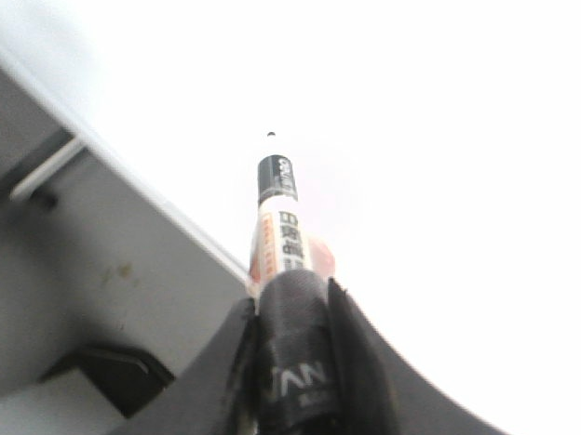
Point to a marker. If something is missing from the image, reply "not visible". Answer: (x=278, y=226)
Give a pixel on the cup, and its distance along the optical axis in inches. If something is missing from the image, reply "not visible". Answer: not visible
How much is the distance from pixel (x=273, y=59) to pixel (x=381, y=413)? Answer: ~13.0 inches.
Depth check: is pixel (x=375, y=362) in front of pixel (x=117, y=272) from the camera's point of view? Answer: Yes.
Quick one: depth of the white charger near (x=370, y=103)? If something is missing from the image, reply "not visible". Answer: not visible
